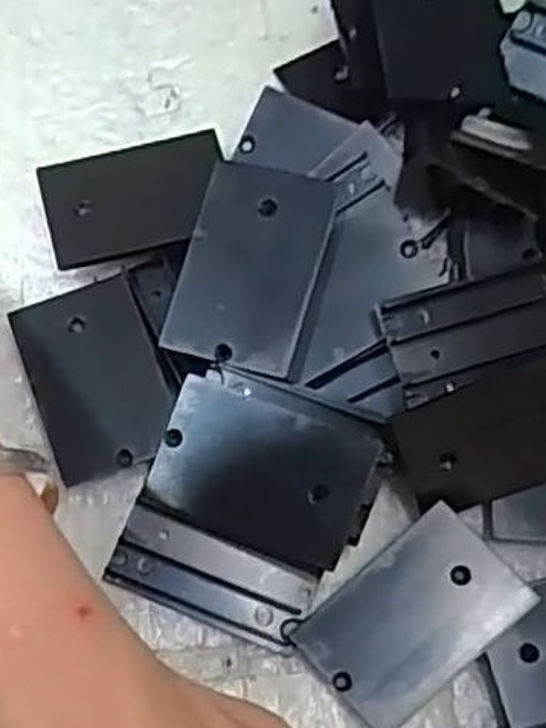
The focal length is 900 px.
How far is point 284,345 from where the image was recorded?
0.811 ft

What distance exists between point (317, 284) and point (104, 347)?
62mm

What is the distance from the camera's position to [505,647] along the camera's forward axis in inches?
9.36

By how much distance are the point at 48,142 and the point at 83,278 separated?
0.162 ft

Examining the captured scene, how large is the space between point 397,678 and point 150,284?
13.2 cm

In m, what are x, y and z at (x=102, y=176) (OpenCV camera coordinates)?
(-0.052, -0.056, 0.280)

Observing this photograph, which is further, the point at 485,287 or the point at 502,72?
the point at 502,72

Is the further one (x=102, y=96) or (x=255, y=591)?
(x=102, y=96)

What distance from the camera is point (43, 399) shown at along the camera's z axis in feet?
0.818

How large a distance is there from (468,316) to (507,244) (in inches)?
1.01

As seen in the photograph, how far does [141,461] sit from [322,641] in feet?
0.226

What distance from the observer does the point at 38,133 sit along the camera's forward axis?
287 millimetres

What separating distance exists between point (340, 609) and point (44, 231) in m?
0.143

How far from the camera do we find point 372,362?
0.257 meters

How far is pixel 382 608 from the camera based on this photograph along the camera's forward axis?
0.772ft

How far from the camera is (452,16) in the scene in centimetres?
29.2

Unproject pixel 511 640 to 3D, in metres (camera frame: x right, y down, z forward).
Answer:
(0.063, 0.073, 0.238)

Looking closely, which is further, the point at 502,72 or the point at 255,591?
the point at 502,72

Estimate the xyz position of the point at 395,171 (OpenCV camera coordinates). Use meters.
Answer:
(0.034, -0.053, 0.271)

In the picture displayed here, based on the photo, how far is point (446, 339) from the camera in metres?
0.250

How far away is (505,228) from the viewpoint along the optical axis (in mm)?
261
